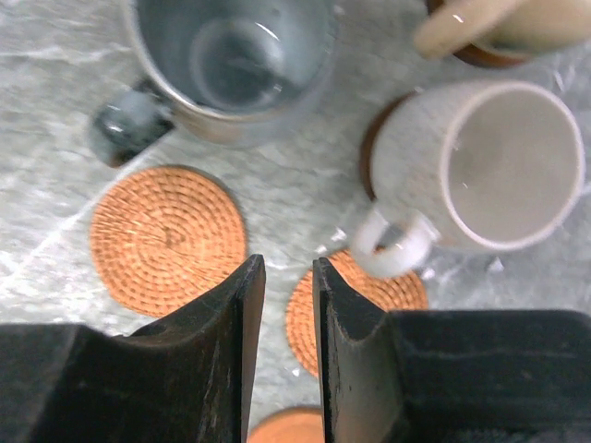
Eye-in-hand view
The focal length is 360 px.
What's the distance from my viewpoint to the spot at 30,29?
A) 20.7 centimetres B) 94.0 centimetres C) 44.1 centimetres D) 9.7 centimetres
A
Give me the range from the camera to the spot at 299,324.
A) 17.1 centimetres B) 25.8 centimetres
B
Quick one: depth of the spot at 33,255?
A) 38.9 centimetres B) 22.5 centimetres C) 67.0 centimetres
B
Which is further into the scene, the spot at 132,185 or the spot at 94,123?
A) the spot at 132,185 B) the spot at 94,123
A
